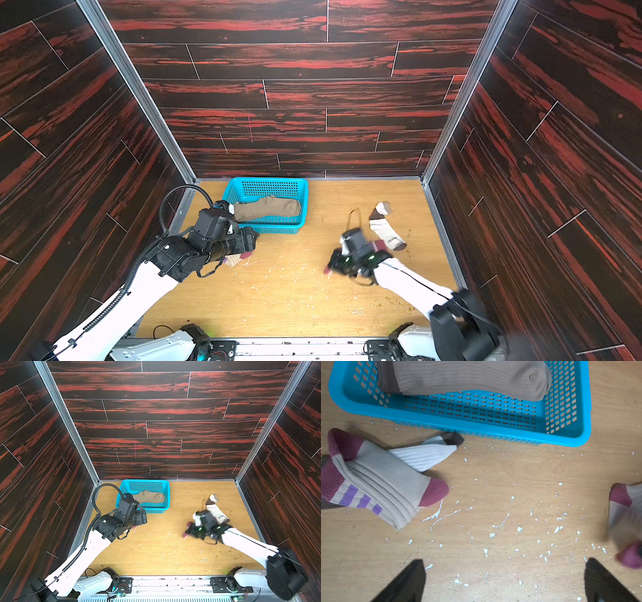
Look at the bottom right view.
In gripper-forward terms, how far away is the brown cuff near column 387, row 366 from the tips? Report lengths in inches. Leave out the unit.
9.6

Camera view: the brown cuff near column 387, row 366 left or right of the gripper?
left

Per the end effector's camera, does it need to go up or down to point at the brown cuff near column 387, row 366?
up

